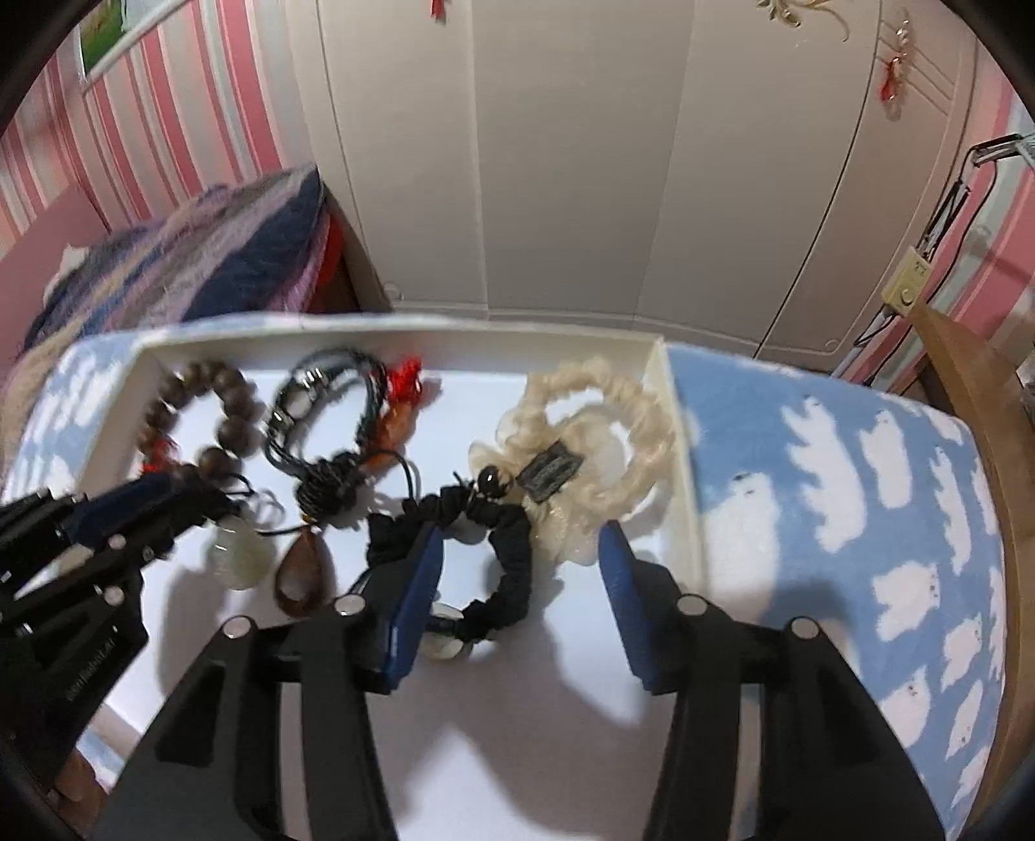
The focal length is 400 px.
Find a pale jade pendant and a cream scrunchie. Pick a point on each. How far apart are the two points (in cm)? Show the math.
Pale jade pendant: at (242, 559), depth ≈ 13.9 cm
Cream scrunchie: at (566, 524), depth ≈ 14.9 cm
Gap in the image plane ≈ 14.2 cm
Depth gap = 14.9 − 13.9 = 1.0 cm
Straight-line distance = √(gap in the image plane² + depth gap²) = √(14.2² + 1.0²) = 14.2 cm
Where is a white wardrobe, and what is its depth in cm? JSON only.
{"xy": [706, 171], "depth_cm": 64.4}
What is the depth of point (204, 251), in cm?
69.6
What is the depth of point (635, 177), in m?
0.698
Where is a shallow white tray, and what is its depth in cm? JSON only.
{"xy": [537, 734], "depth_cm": 11.6}
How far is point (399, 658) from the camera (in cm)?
6.8
